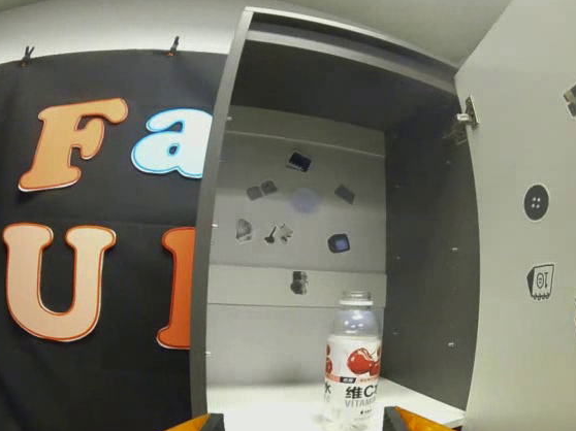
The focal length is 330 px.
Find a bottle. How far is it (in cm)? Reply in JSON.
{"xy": [354, 351], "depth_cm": 35.6}
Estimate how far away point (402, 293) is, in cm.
59.0
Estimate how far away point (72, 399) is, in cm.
60.2
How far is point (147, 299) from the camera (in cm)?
66.8
